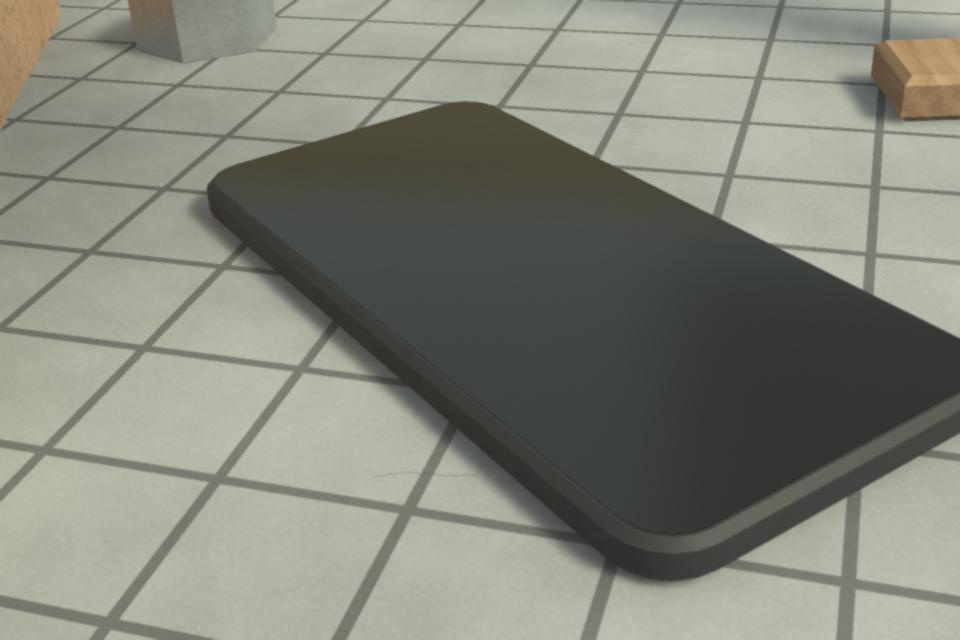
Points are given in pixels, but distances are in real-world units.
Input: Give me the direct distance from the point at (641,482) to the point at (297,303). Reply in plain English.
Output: The estimated distance from the point at (297,303) to the point at (641,482) is 3.6 inches.
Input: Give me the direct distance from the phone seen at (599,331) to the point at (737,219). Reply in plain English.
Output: The estimated distance from the point at (737,219) to the phone seen at (599,331) is 2.6 inches.
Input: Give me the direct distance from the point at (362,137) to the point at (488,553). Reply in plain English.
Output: The estimated distance from the point at (488,553) to the point at (362,137) is 5.5 inches.
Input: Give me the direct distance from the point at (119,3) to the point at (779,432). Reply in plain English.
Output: The estimated distance from the point at (779,432) to the point at (119,3) is 12.7 inches.
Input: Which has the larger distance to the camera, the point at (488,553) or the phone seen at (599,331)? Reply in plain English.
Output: Of the two, the point at (488,553) and the phone seen at (599,331), the farther is the phone seen at (599,331).
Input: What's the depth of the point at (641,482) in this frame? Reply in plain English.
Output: Measured from the camera, the point at (641,482) is 6.9 inches away.
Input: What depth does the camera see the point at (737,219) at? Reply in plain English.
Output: By my estimate, the point at (737,219) is 10.3 inches from the camera.
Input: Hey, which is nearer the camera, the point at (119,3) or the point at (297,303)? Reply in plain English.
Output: Of the two, the point at (119,3) and the point at (297,303), the one nearest the camera is the point at (297,303).
